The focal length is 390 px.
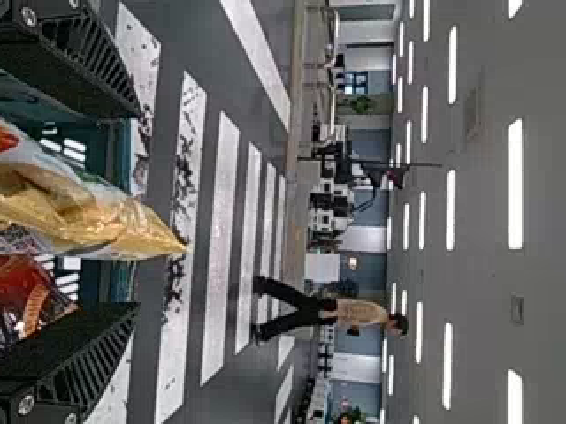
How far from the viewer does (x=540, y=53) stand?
3.49 m

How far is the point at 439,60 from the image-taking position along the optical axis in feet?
24.40

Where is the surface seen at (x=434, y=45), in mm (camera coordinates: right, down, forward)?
(3137, -3478, 7971)

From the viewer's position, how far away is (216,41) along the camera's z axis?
305.7cm

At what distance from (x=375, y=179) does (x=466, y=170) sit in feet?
4.67

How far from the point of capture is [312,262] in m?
8.72

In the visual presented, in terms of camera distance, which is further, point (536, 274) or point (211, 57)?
point (536, 274)

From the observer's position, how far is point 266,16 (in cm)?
461.3

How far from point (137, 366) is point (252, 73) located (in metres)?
3.15

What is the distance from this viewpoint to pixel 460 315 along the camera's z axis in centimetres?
538.4

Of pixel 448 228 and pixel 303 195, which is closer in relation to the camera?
pixel 448 228

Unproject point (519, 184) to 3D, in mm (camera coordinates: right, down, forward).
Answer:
(2265, -264, 3706)

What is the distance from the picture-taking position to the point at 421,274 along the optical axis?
8.31m

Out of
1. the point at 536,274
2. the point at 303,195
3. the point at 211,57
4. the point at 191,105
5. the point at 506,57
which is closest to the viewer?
the point at 191,105

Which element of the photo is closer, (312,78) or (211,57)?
(211,57)

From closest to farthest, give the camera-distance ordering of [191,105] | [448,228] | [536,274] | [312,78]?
[191,105]
[536,274]
[448,228]
[312,78]

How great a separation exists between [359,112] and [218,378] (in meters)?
12.57

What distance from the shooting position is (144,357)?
213.9 cm

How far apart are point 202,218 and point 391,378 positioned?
10734 mm

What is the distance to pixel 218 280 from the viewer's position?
332.9cm

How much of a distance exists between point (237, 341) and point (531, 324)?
273.3cm

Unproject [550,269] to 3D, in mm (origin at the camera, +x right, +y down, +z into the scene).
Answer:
(2139, 460, 3088)

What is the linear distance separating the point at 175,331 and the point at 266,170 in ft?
9.20
